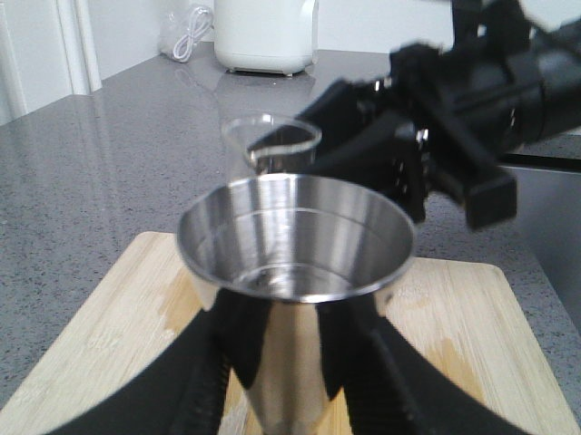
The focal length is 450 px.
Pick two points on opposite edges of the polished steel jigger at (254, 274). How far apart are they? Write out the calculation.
Physical size ~ 4.1 cm
Edge pixels: (178, 231), (361, 336)
Size in the image = sqrt((361 - 178)**2 + (336 - 231)**2) = 211 px
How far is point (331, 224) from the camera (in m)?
0.111
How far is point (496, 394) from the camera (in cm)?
23.5
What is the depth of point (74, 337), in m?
0.257
